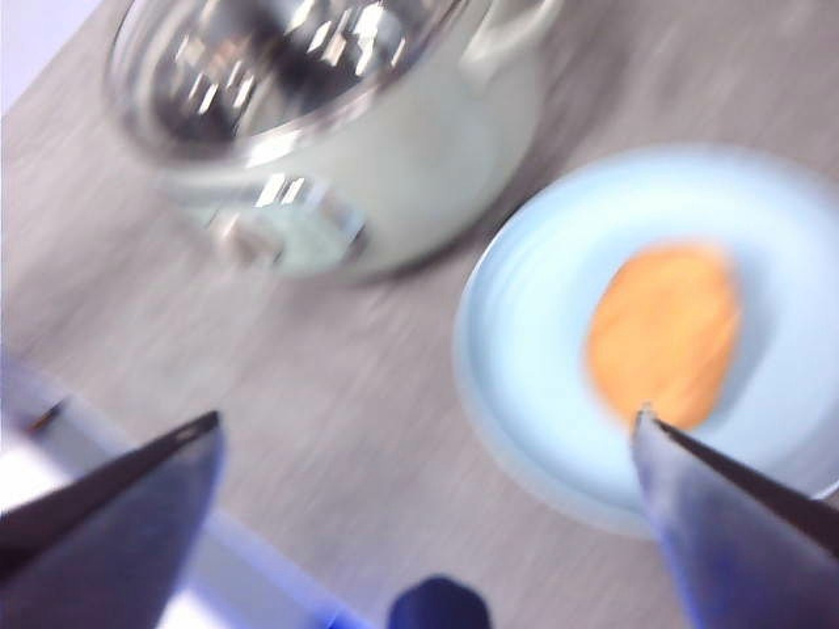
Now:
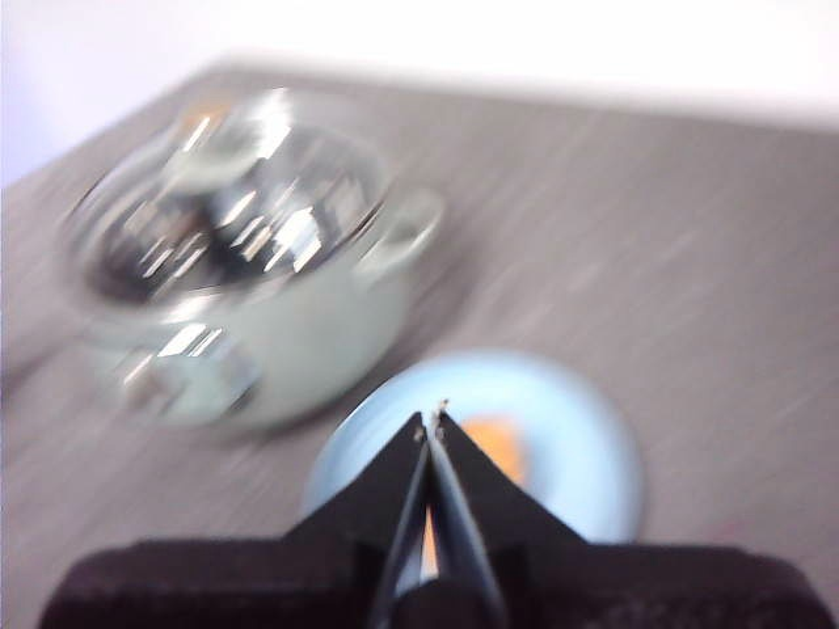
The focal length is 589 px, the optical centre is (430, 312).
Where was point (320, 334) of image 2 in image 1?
[432, 160]
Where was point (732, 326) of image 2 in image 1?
out of view
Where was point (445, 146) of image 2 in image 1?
out of view
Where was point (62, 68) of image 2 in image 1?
out of view
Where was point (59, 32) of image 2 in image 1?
out of view
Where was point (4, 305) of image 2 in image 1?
[108, 162]
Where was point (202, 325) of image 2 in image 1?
[284, 170]
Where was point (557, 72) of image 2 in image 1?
out of view
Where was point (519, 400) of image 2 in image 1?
[709, 212]
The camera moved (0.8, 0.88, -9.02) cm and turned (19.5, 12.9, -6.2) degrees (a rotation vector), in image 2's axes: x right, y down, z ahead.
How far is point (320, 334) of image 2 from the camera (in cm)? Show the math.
Same point in image 1: (432, 160)
Lens distortion: small
Without the rotation = (432, 160) rotated by (-19.5, -12.9, 6.2) degrees = (304, 357)
Disparity in y = 357 - 334 = 23 px
Pixels from centre = 357 - 312 = 45 px
Depth = (focal length · move down - pixels from centre · move ahead) / disparity = (589 · 0.88 - 45 · (-9.02)) / 23 = (518.32 - (-405.9)) / 23 = 924.22 / 23 = 40.2 cm
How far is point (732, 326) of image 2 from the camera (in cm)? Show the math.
Same point in image 1: out of view, so can't triangulate
Estimated depth ≈ 46.2 cm
